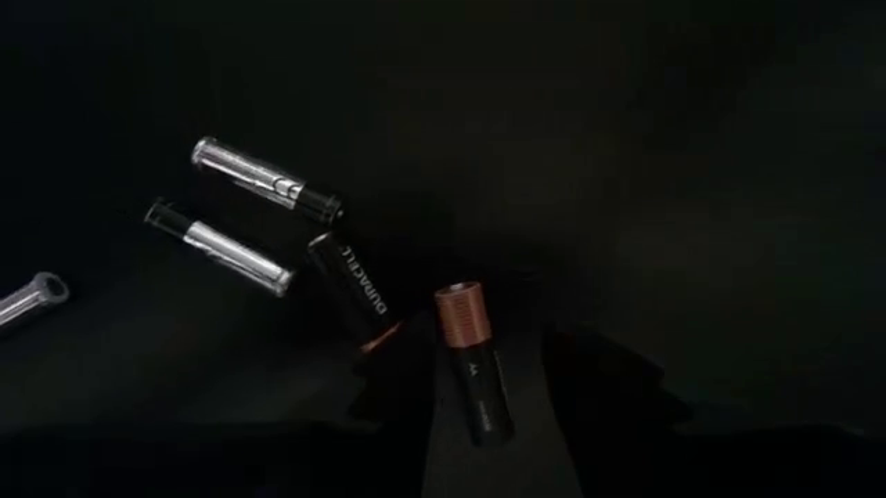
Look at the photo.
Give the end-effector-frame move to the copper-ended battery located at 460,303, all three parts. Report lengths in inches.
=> left: 0.2, up: 0.0, forward: 0.5
